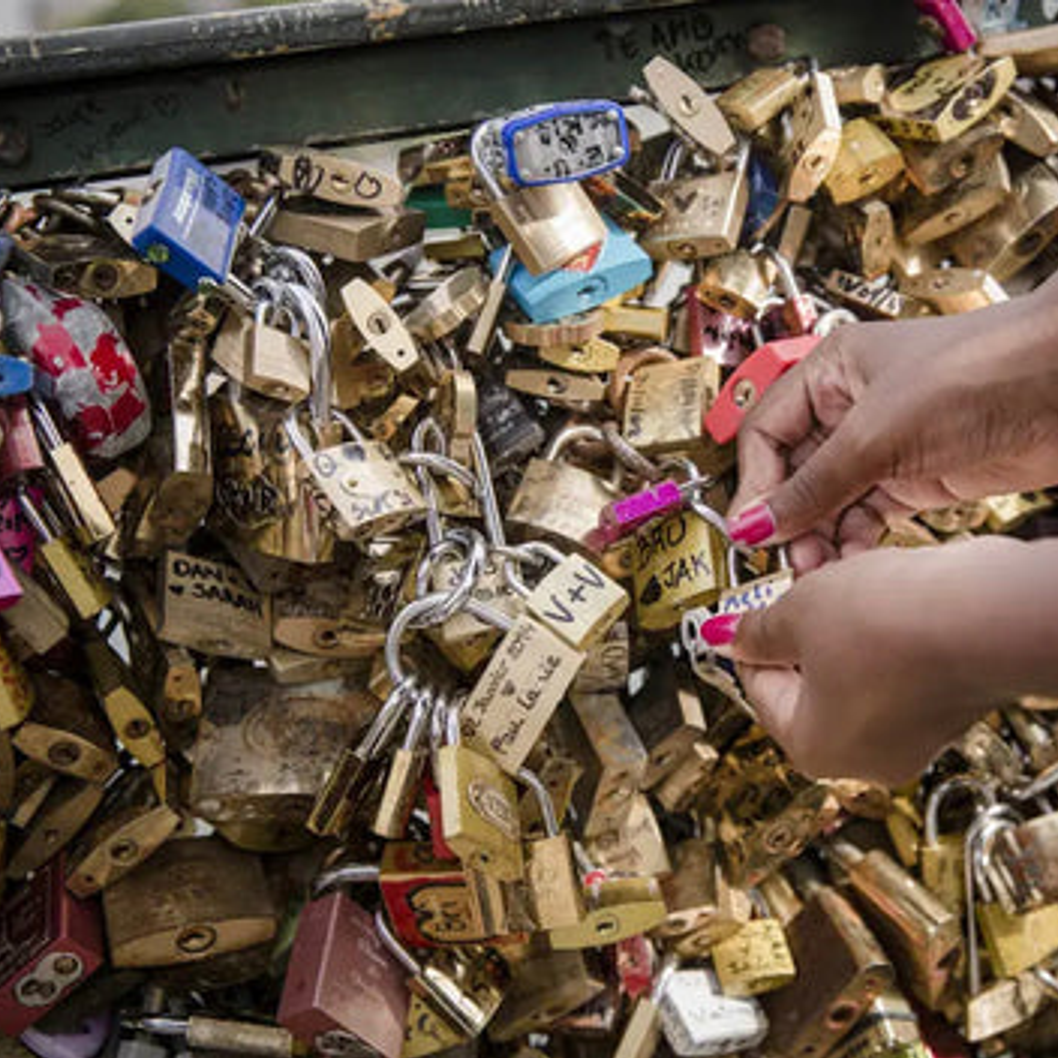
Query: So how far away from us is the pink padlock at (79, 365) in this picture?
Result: ~577 millimeters
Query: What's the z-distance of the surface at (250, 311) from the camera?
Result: ~586 millimeters
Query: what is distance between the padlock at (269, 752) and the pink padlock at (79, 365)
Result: ~141 millimeters
